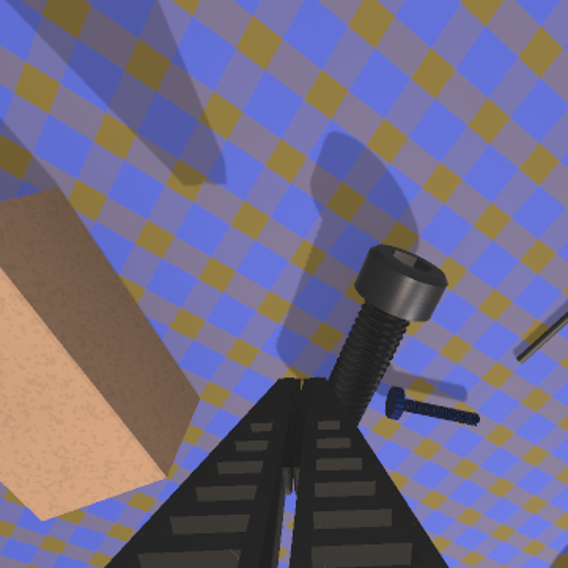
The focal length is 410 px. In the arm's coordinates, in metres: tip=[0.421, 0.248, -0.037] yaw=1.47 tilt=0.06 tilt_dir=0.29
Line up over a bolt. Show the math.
Bolt: pixel (381, 328)
Spot straight below the gripper: (306, 325)
Gap right in the image: about 0.028 m
Gap up in the image: about 0.010 m
Image right, in the arm's axes = (cos(yaw), sin(yaw)) = (cos(1.47), sin(1.47)) = (0.101, 0.995)
Image up, in the arm's axes = (-sin(yaw), cos(yaw)) = (-0.995, 0.101)
Move = gap right * image right + gap up * image up = 0.028 * (0.101, 0.995) + 0.010 * (-0.995, 0.101) = (-0.007, 0.029) m
Target = tip + move = (0.421, 0.248) + (-0.007, 0.029) = (0.414, 0.277) m
Length of the move = sqrt((-0.007)^2 + 0.029^2) = 0.030 m
Lined up before moving (within 0.02 m)? 0.030 >= 0.02, so no
